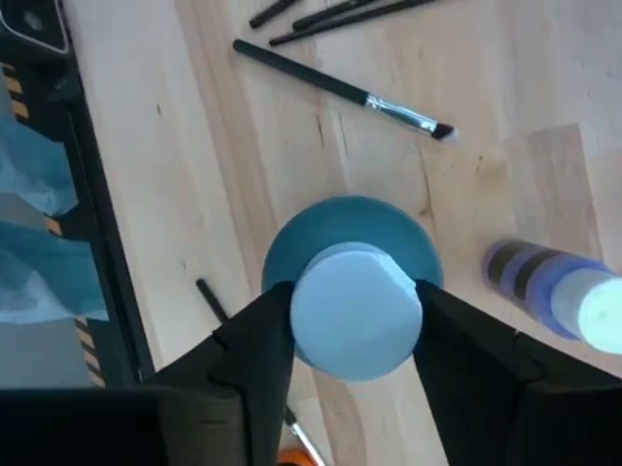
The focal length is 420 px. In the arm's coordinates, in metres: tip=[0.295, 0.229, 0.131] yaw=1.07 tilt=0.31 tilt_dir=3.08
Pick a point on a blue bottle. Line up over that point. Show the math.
Blue bottle: pixel (353, 304)
Going straight down, the gripper lands at: (361, 300)
Gap right in the image ≈ 0.000 m
Gap up in the image ≈ 0.004 m
Image right, in the arm's axes = (cos(yaw), sin(yaw)) = (cos(1.07), sin(1.07)) = (0.480, 0.877)
Image up, in the arm's axes = (-sin(yaw), cos(yaw)) = (-0.877, 0.480)
Move = gap right · image right + gap up · image up = 0.000 · (0.480, 0.877) + 0.004 · (-0.877, 0.480) = (-0.004, 0.002) m
New position = tip + move = (0.295, 0.229) + (-0.004, 0.002) = (0.291, 0.231) m
Length of the move = √((-0.004)² + 0.002²) = 0.004 m
Lined up to begin with (within 0.02 m)? 0.004 < 0.02, so yes
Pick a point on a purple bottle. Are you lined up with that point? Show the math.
Purple bottle: pixel (569, 297)
Going straight down, the gripper lands at: (361, 300)
Gap right in the image ≈ 0.075 m
Gap up in the image ≈ -0.009 m
Image right, in the arm's axes = (cos(yaw), sin(yaw)) = (cos(1.07), sin(1.07)) = (0.480, 0.877)
Image up, in the arm's axes = (-sin(yaw), cos(yaw)) = (-0.877, 0.480)
Move = gap right · image right + gap up · image up = 0.075 · (0.480, 0.877) + (-0.009) · (-0.877, 0.480) = (0.044, 0.061) m
New position = tip + move = (0.295, 0.229) + (0.044, 0.061) = (0.339, 0.290) m
Length of the move = √(0.044² + 0.061²) = 0.075 m
Lined up (within 0.02 m)? 0.075 ≥ 0.02, so no
